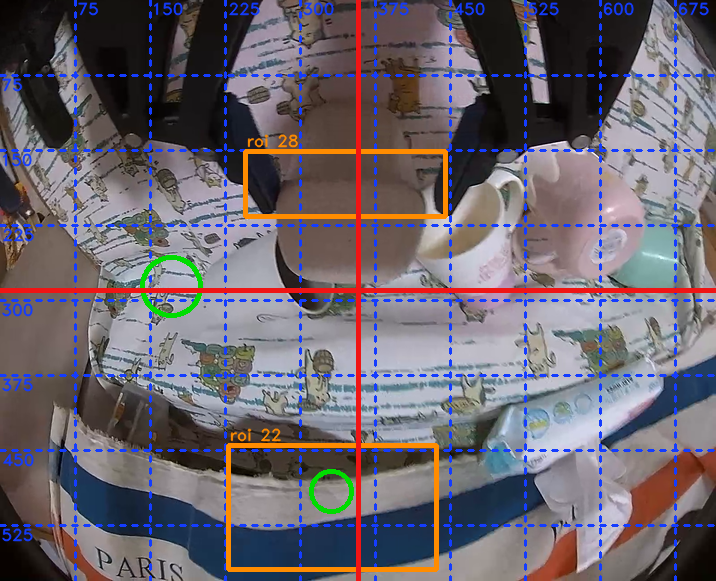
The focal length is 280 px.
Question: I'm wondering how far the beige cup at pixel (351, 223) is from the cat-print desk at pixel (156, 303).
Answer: 350 mm.

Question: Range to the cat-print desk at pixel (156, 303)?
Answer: 311 mm.

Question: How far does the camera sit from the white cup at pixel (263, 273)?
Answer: 200 mm.

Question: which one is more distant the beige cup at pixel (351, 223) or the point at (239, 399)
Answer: The point at (239, 399).

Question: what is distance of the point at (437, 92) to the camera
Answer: 147 mm.

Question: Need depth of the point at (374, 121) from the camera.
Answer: 136 mm.

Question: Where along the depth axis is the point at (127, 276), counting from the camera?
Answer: 346 mm.

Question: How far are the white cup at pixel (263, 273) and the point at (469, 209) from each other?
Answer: 177 mm.

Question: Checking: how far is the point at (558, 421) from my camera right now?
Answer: 163 mm.

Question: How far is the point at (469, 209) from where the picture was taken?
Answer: 217 mm.

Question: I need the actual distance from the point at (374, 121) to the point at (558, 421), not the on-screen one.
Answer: 261 mm.

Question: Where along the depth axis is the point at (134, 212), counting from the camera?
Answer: 225 mm.

